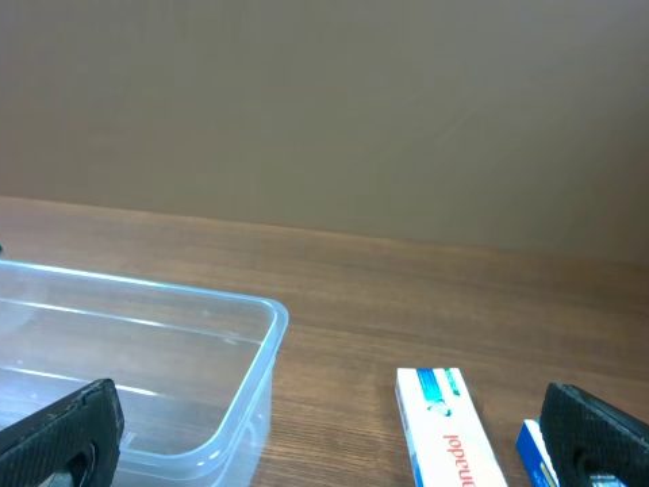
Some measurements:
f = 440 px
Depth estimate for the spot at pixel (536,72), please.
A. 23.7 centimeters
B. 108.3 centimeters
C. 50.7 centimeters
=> C
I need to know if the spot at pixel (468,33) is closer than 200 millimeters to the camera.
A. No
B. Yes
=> A
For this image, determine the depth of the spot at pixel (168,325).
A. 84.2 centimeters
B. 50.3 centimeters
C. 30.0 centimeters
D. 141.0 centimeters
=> C
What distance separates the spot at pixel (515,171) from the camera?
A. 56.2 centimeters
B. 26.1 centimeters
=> A
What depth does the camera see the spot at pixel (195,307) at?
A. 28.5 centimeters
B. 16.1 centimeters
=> A
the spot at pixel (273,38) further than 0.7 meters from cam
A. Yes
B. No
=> B
